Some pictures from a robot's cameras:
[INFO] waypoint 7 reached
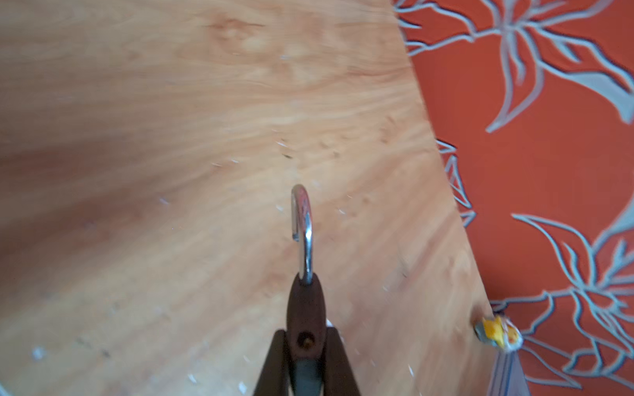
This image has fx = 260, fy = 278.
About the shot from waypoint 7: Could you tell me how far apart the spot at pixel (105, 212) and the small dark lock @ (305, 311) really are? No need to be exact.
~13 cm

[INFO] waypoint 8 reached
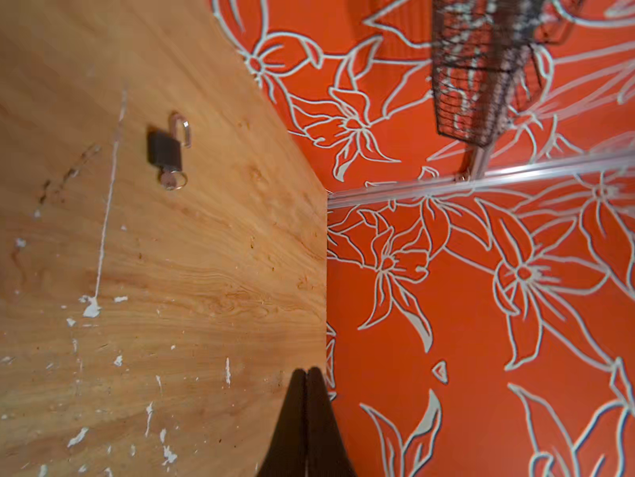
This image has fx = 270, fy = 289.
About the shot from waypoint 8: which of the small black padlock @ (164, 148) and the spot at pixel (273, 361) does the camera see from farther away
the spot at pixel (273, 361)

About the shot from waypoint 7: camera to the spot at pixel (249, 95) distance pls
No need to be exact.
~22 cm

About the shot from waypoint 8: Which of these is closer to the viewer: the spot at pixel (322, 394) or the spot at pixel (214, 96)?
the spot at pixel (322, 394)

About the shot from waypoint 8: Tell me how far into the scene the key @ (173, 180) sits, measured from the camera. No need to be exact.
~25 cm

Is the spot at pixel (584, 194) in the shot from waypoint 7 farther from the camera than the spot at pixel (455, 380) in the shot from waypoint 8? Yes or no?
no

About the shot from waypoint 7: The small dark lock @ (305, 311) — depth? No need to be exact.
~9 cm

